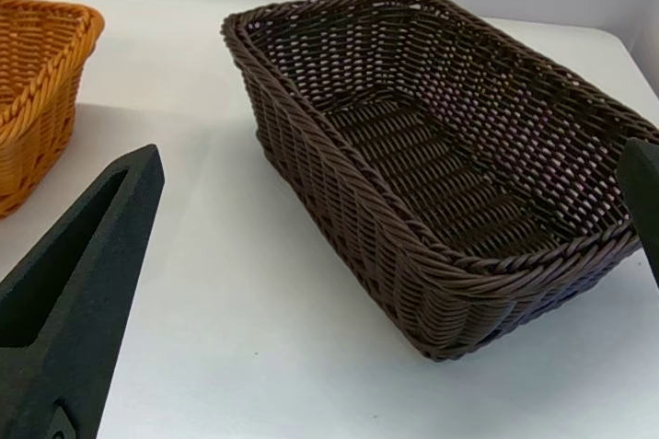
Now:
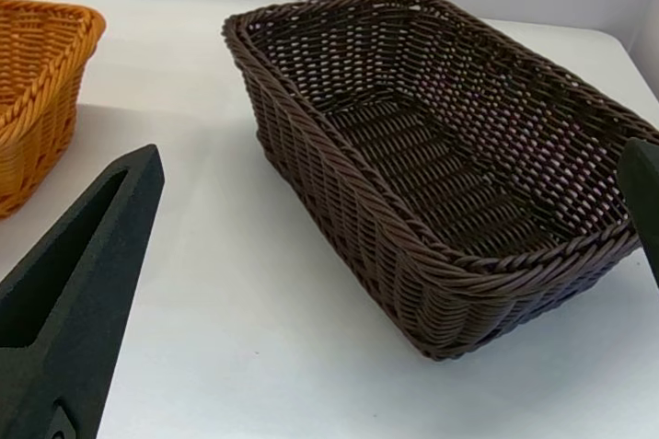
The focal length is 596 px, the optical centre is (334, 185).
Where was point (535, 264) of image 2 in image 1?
[536, 265]
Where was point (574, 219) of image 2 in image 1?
[575, 219]
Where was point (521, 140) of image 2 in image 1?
[522, 139]
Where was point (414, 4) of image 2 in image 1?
[414, 2]
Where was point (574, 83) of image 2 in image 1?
[575, 82]
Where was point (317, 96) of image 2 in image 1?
[316, 95]
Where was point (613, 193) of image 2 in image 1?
[614, 193]
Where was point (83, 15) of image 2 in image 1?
[82, 13]
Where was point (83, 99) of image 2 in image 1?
[82, 99]
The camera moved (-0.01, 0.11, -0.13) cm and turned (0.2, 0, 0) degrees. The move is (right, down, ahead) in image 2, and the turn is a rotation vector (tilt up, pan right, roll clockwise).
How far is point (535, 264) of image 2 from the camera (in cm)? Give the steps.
Match in image 1: (536, 265)
Lens distortion: small
Corrected for the turn = (536, 265) rotated by (-0.2, 0, 0) degrees = (536, 267)
Shift in y = 267 - 264 = 3 px, too small to triangulate
Depth ≈ 26.5 cm
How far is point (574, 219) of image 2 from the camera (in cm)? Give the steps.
Match in image 1: (575, 219)
Lens distortion: small
Corrected for the turn = (575, 219) rotated by (-0.2, 0, 0) degrees = (575, 221)
Shift in y = 221 - 219 = 2 px, too small to triangulate
Depth ≈ 38.7 cm
